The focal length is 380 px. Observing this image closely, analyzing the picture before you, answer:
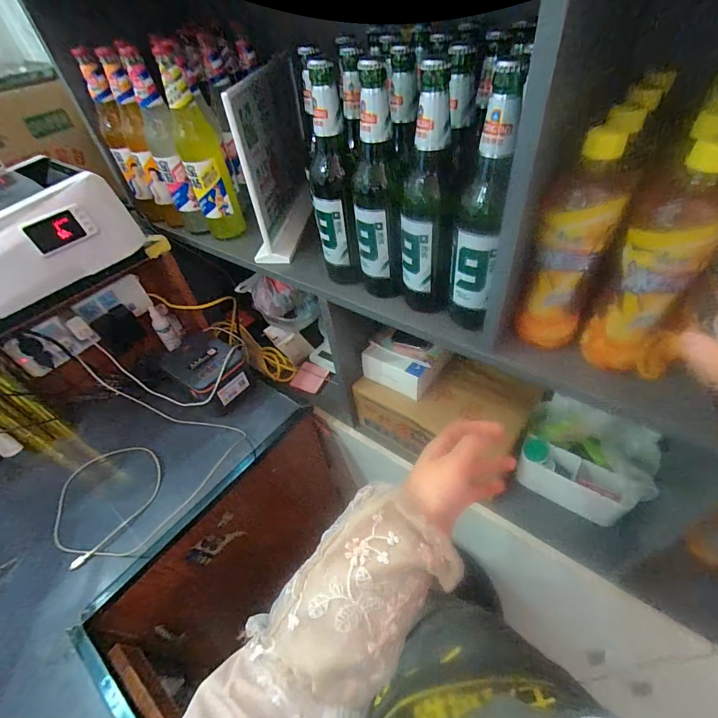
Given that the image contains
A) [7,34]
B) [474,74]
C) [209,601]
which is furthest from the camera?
[7,34]

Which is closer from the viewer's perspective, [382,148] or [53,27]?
[382,148]

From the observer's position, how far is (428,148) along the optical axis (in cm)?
38.8

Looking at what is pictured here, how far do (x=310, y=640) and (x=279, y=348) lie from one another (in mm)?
723

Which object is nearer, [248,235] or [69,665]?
[69,665]

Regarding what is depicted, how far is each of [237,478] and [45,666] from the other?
356 mm

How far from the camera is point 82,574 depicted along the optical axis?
61.1 centimetres

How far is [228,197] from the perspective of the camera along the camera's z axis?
68.0 centimetres

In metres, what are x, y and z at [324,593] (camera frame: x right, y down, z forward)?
(-0.023, 0.158, 0.247)

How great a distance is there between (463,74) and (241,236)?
1.629ft

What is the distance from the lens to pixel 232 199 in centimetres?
69.1

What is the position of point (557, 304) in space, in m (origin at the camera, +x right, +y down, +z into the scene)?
(0.212, -0.057, 0.398)

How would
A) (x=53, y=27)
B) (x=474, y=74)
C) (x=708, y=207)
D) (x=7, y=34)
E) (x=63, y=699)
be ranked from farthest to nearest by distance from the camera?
(x=7, y=34)
(x=53, y=27)
(x=63, y=699)
(x=474, y=74)
(x=708, y=207)

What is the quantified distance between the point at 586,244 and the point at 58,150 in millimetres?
1532

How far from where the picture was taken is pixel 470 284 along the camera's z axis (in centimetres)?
43.3

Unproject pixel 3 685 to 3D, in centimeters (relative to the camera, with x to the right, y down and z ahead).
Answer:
(-48.6, 44.9, 50.7)

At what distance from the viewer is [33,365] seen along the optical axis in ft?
2.477

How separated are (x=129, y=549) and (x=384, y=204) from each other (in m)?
0.687

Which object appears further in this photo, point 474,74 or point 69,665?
point 69,665

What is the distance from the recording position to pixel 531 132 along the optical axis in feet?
0.941

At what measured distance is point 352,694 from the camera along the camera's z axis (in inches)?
9.61

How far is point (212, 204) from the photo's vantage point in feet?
2.228

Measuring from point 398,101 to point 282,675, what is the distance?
0.554m
